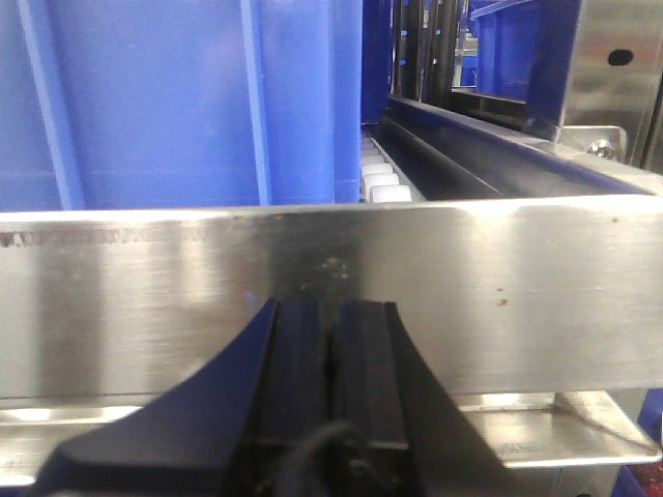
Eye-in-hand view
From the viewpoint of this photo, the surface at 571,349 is 16.9 cm away.
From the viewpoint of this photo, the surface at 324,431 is 7.4 cm away.
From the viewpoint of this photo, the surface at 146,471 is 5.4 cm away.
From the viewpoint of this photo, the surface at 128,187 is 16.9 cm away.
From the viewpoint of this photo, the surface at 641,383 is 18.4 cm away.
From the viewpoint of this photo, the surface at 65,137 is 15.6 cm away.
